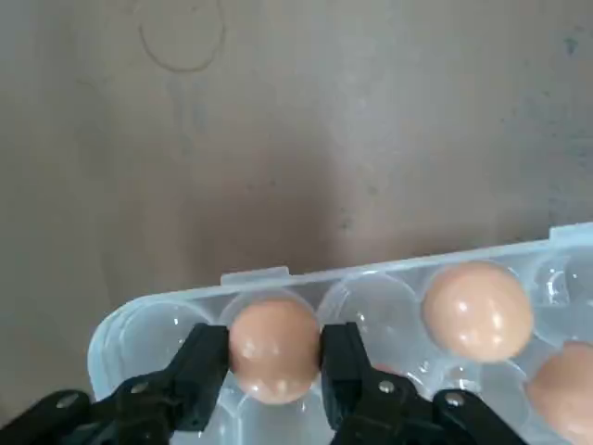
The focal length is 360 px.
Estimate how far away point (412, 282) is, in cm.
16.4
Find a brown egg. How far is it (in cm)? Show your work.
Position in the image: (476, 310)
Opposite edges: (458, 354), (501, 268)
Span in the image = √((501 - 458)² + (354 - 268)²) = 96 px
Real span ≈ 4.0 cm
Distance from the camera = focal length · real span / span in the image = 360 · 4.0 / 96 = 15.0 cm
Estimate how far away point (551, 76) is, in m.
0.17
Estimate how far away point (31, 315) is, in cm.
20.0
